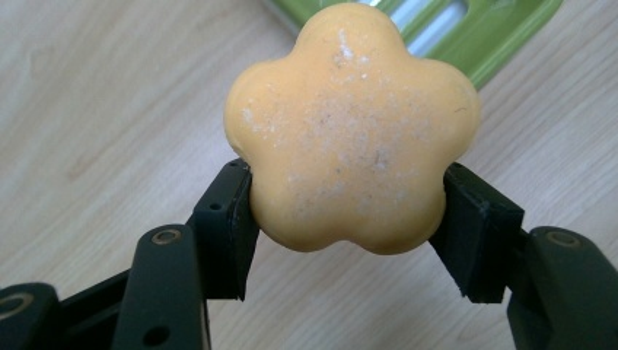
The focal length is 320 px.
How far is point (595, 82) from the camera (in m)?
0.16
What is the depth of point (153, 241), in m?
0.07
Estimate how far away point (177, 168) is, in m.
0.18
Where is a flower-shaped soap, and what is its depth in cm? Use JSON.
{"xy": [353, 114], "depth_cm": 7.6}
